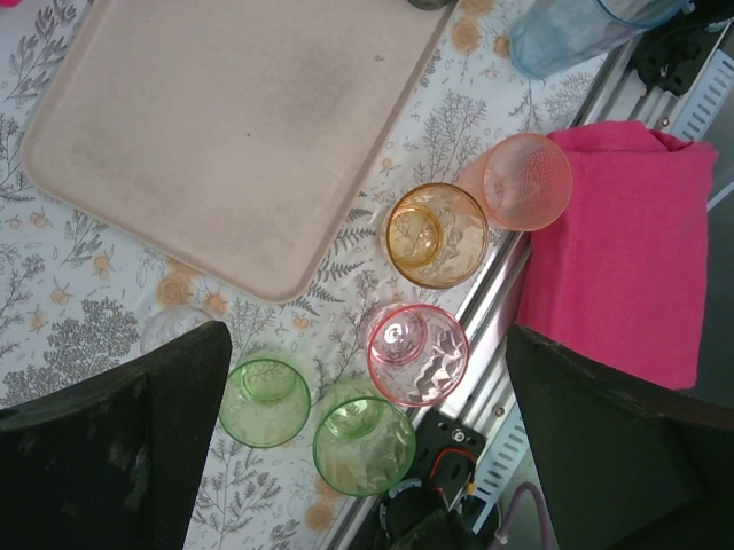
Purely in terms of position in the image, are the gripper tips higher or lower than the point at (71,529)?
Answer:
In the image, the gripper tips appear higher than the point at (71,529).
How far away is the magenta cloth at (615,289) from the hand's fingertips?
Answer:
About 36.4 centimeters straight-line.
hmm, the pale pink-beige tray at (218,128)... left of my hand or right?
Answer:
From what I can see, left.
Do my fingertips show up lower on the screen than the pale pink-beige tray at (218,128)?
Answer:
Yes.
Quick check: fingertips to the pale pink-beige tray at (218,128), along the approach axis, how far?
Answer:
Approximately 27.8 centimeters.
